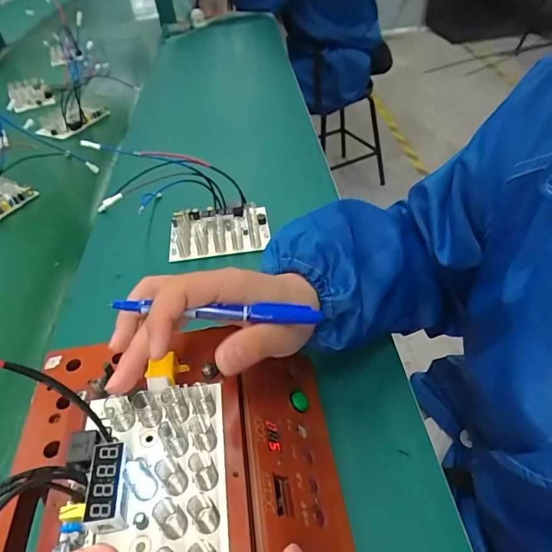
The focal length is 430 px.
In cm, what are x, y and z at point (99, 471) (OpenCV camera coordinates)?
(-9.7, 10.7, 23.5)

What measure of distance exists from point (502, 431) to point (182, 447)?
22.7 centimetres

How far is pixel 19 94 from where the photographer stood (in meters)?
1.006

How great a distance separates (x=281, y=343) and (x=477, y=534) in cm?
30.8

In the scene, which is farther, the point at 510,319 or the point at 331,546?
the point at 510,319

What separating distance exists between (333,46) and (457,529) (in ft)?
5.793

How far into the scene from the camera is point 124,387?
26.1 cm

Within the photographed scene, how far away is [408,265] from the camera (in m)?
0.385

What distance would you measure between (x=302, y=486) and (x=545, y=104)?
0.301 m

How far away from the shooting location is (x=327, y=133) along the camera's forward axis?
236.3 cm

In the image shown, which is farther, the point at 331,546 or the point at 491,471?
the point at 491,471

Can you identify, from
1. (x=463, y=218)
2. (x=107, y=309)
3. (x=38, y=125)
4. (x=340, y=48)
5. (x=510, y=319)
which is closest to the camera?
(x=510, y=319)

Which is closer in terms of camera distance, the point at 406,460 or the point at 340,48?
the point at 406,460

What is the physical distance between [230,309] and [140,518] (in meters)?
0.125

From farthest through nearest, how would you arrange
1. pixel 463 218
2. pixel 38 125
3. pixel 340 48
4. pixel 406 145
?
pixel 406 145, pixel 340 48, pixel 38 125, pixel 463 218

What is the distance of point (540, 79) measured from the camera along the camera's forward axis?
0.295 metres

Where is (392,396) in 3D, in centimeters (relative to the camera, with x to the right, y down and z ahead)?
(10.4, 10.7, 38.1)

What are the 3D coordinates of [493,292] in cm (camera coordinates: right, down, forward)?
(16.8, 1.3, 33.2)

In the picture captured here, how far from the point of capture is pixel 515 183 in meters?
0.300

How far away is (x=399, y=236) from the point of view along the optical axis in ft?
1.297

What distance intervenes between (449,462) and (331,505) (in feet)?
0.775

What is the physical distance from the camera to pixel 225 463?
254mm

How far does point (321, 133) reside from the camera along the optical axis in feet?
7.735
